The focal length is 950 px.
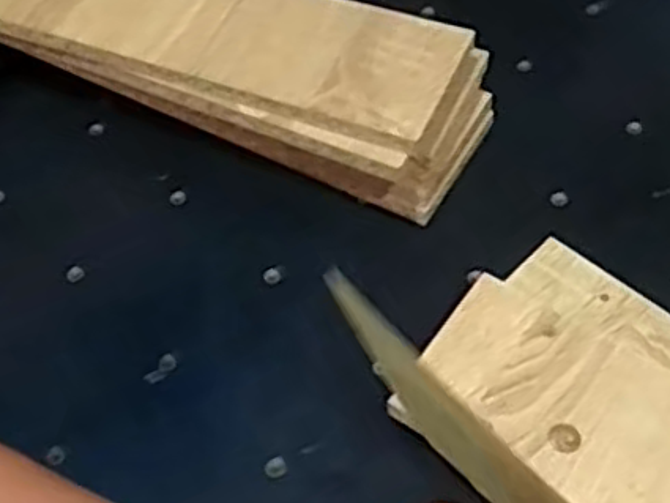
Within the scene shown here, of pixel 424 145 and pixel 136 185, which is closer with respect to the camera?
pixel 424 145

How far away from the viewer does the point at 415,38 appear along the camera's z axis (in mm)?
548

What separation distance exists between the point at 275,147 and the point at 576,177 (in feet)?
0.60

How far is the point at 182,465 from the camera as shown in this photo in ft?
1.55

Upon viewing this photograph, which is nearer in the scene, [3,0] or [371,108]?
[371,108]

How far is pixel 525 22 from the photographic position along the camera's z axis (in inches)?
26.18

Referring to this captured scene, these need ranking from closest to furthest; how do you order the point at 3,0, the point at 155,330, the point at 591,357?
the point at 591,357, the point at 155,330, the point at 3,0

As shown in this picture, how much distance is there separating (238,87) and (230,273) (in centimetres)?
10.5

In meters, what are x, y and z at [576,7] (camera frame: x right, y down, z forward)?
(0.170, -0.172, 0.671)

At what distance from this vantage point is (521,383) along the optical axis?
18.34 inches

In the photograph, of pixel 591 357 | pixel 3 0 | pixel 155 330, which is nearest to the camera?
pixel 591 357

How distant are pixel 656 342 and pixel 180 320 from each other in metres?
0.25

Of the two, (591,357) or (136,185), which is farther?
(136,185)

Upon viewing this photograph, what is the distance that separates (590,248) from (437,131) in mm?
109

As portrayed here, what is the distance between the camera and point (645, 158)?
57.8cm

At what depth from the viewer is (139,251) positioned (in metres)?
0.55

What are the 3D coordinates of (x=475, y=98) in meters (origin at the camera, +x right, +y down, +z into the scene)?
(0.084, -0.092, 0.570)

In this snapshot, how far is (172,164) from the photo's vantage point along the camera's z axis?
0.59 metres

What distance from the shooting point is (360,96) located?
1.694 ft

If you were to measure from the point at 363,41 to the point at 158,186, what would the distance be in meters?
0.15

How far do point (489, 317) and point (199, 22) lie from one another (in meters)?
0.24

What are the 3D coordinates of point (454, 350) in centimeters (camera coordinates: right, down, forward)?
(5.9, 4.9, 47.6)

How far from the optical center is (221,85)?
20.92 inches
